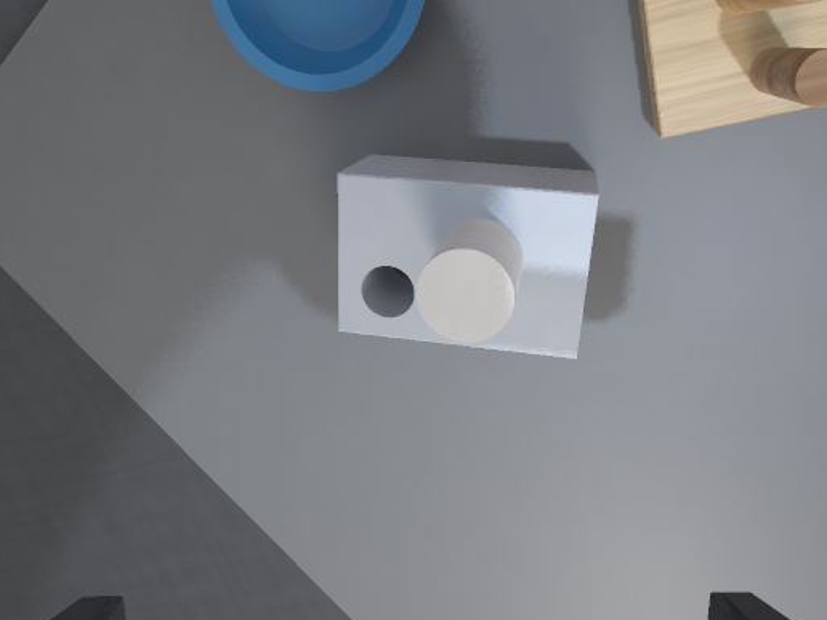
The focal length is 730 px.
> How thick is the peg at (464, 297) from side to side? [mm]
Approx. 23 mm.
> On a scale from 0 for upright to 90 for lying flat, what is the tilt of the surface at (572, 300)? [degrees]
Approx. 90°.
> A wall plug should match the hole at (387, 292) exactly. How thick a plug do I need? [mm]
Approx. 15 mm.
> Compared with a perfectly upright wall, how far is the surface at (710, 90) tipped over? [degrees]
Approx. 90°.
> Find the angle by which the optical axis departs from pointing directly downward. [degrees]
Approx. 23°.
